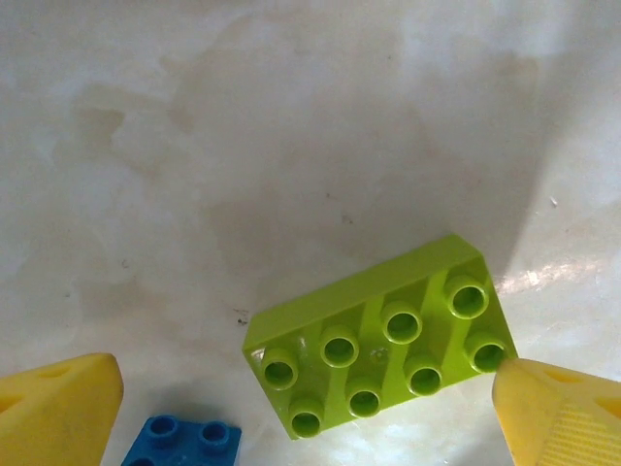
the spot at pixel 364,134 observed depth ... 0.100 metres
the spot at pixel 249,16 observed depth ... 0.093 metres
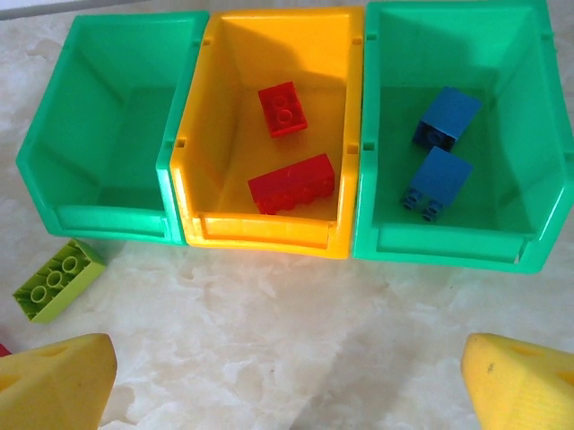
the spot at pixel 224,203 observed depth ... 0.297 metres
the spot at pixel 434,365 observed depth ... 0.241 metres
